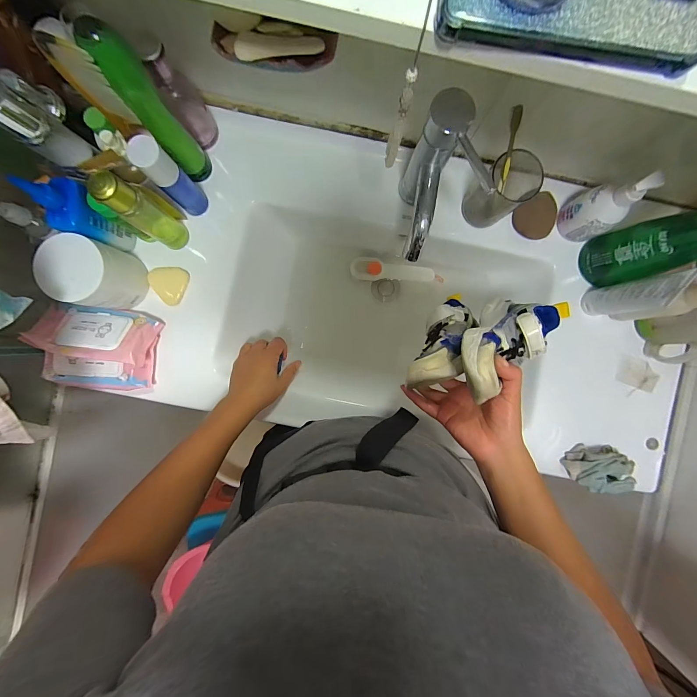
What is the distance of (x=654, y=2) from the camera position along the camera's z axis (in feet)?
0.632

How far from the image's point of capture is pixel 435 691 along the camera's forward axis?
0.462ft

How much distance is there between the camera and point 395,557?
18.0 centimetres

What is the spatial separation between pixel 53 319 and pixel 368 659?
1.900ft

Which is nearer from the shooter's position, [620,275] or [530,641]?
[530,641]

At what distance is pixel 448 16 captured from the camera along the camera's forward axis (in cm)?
19.1

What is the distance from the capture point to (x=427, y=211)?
412 millimetres

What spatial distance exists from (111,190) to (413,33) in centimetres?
34.4

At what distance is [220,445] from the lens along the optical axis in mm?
402

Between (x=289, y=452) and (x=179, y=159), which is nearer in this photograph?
(x=289, y=452)

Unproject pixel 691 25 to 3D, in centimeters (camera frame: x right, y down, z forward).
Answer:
(20.9, -19.7, 19.3)

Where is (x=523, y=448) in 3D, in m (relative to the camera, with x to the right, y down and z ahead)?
(0.202, 0.115, 0.365)

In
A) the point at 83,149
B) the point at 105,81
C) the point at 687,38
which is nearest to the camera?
the point at 687,38

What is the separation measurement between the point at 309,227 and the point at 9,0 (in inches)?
16.28

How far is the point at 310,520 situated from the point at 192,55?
59.0cm

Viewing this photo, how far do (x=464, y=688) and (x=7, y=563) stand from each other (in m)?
0.699

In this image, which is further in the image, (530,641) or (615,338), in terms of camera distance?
(615,338)

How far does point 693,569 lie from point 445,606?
22.85 inches

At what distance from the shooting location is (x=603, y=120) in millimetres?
448

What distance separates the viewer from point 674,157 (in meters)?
0.516

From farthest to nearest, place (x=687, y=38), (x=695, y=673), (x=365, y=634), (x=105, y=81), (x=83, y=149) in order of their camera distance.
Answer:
(x=695, y=673) → (x=83, y=149) → (x=105, y=81) → (x=687, y=38) → (x=365, y=634)

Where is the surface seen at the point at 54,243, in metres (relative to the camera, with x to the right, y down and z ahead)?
(-0.378, -0.134, 0.405)

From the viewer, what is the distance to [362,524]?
19.6 centimetres
